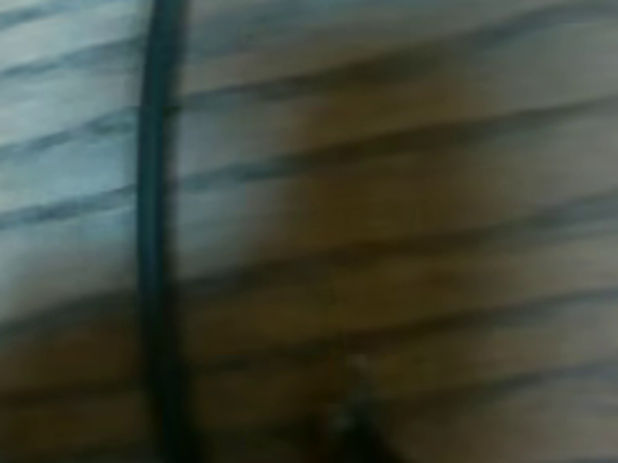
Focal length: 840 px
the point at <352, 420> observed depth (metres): 0.100
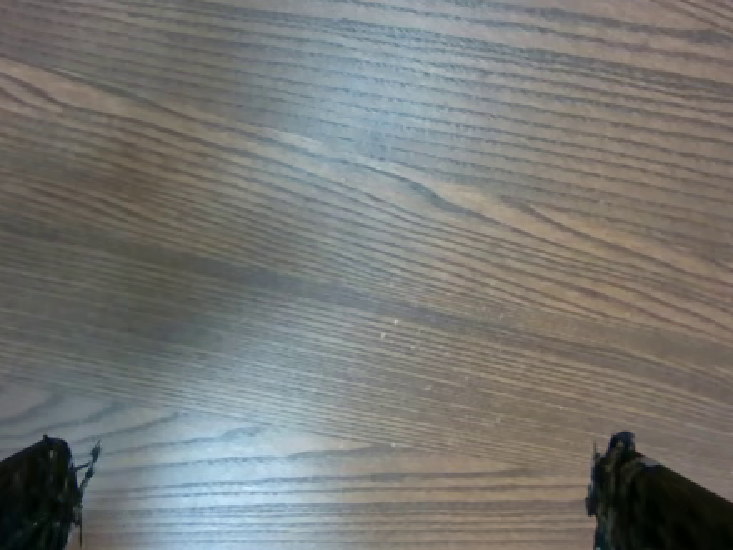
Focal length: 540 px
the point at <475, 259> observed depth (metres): 0.314
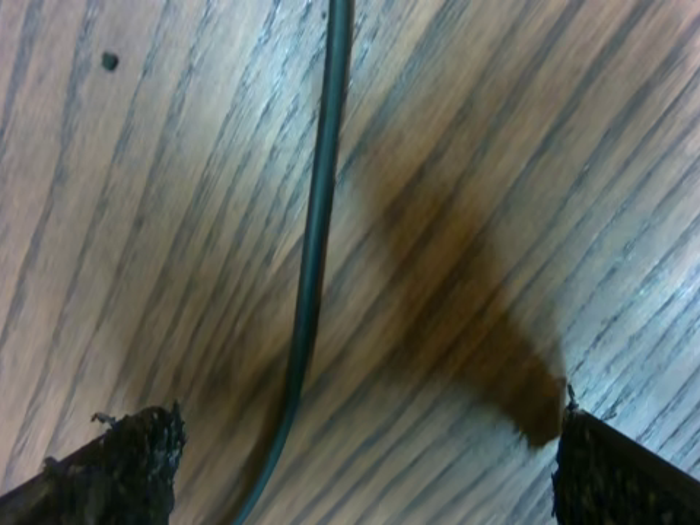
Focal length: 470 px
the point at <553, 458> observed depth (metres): 0.101
